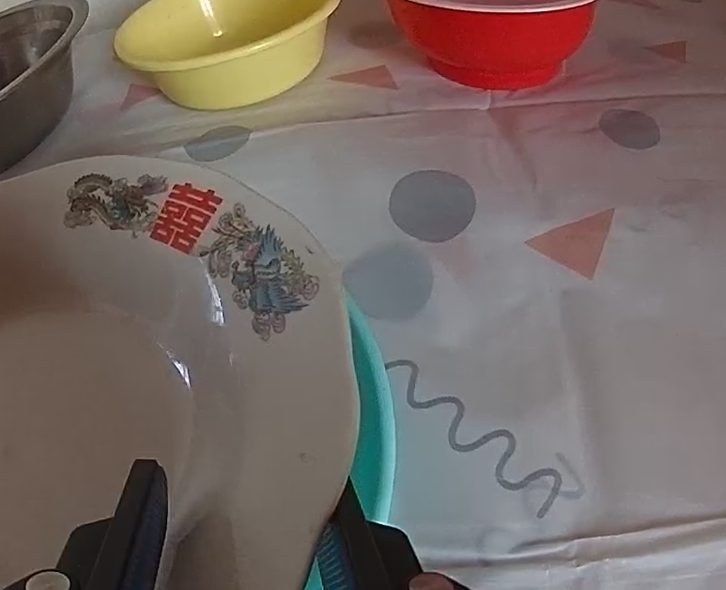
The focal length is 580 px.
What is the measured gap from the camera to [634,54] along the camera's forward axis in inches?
10.26

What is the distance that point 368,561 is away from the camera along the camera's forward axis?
0.083 meters

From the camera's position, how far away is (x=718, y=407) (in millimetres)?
149

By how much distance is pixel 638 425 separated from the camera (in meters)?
0.150

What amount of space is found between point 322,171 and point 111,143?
0.387 feet

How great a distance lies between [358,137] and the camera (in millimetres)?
235

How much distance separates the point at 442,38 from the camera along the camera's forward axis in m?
0.228

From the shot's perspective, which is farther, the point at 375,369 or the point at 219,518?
the point at 375,369

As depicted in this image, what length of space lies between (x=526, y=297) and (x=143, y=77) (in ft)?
0.822

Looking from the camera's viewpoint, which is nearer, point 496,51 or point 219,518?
point 219,518

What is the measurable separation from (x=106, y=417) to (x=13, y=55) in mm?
288

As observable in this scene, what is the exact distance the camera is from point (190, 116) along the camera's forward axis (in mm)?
265

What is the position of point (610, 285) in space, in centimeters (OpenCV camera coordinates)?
(8.2, -0.4, 17.8)

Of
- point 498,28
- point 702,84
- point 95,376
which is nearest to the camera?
point 95,376

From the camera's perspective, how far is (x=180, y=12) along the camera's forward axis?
28.4 centimetres

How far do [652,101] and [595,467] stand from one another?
17.5cm

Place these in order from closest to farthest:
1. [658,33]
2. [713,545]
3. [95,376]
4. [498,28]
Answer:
[713,545] → [95,376] → [498,28] → [658,33]

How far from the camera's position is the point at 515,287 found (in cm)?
18.1

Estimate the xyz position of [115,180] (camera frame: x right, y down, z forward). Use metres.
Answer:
(-0.077, -0.037, 0.167)

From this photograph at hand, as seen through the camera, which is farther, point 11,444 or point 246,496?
point 11,444

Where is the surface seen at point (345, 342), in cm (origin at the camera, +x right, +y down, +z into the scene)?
(-0.4, 1.0, 12.2)

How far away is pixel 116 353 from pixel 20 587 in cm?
10.0

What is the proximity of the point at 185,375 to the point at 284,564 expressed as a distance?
7.0cm
